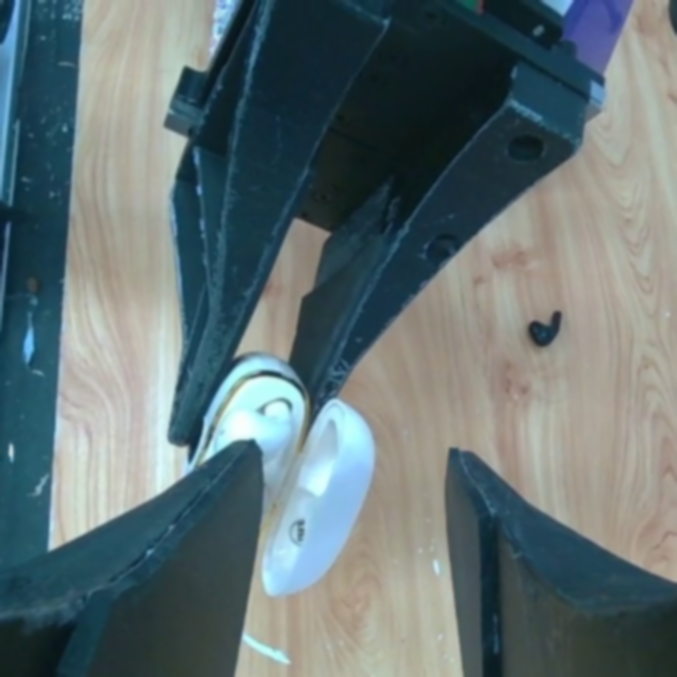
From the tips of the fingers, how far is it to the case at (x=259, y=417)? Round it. about 3 centimetres
